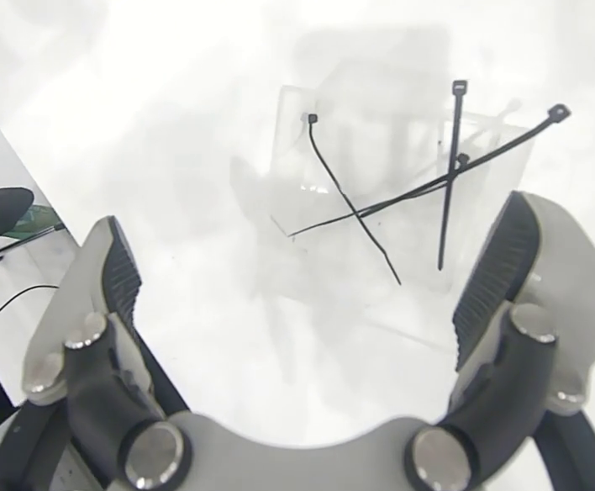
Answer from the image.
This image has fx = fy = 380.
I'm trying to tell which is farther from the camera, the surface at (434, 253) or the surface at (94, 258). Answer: The surface at (434, 253).
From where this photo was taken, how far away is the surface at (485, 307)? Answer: 4 inches.
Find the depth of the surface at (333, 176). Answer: 7 inches.
